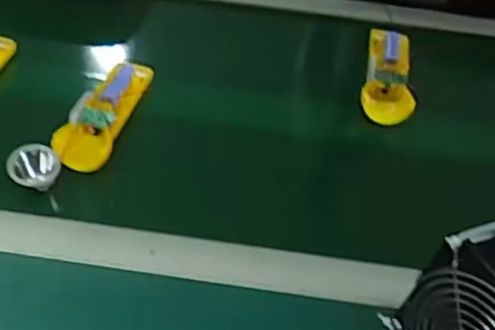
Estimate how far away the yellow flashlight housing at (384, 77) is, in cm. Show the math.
Opposite edges: (388, 30), (388, 126)
Actual size ≈ 10.9 cm
Size in the image = 126 - 30 = 96 px
Focal length ≈ 610 px
Depth = focal length · actual size / size in the image = 610 · 10.9 / 96 = 69.3 cm
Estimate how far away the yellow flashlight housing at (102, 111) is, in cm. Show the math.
Opposite edges: (143, 64), (66, 168)
Actual size ≈ 13.0 cm
Size in the image = √((143 - 66)² + (168 - 64)²) = 129 px
Depth = focal length · actual size / size in the image = 610 · 13.0 / 129 = 61.5 cm
